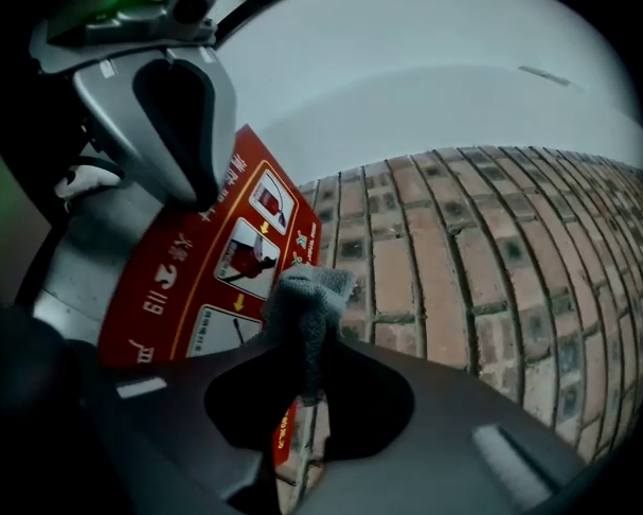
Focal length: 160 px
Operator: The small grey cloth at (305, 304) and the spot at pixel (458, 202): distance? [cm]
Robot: 28.8 centimetres
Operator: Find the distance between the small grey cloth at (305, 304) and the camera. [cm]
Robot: 11.0 centimetres
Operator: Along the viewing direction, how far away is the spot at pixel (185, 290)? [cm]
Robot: 8.4 centimetres
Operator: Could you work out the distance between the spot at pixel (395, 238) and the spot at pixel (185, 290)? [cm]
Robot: 25.7 centimetres
